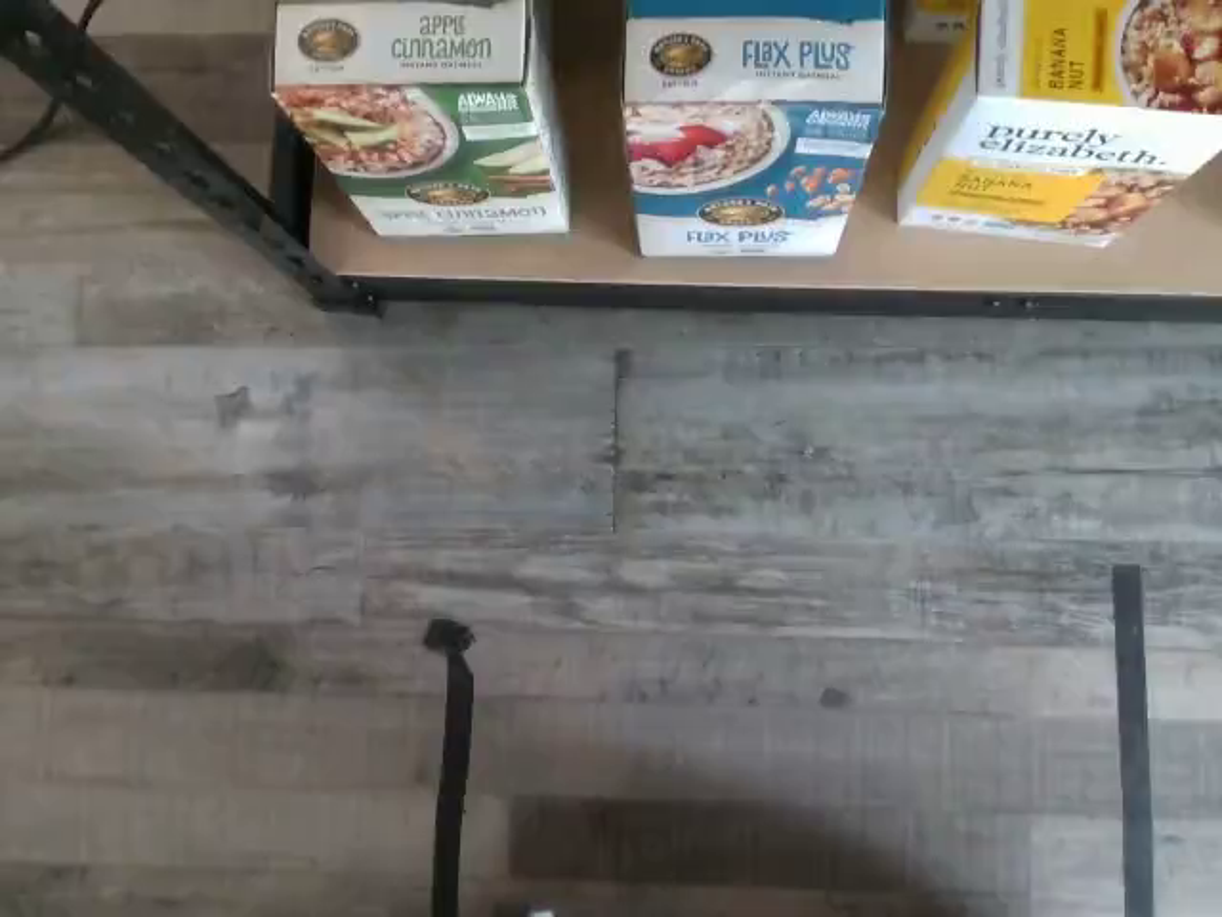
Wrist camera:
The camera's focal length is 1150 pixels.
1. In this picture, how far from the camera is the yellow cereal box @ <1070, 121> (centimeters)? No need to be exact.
~56 centimeters
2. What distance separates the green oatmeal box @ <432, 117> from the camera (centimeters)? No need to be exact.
~58 centimeters
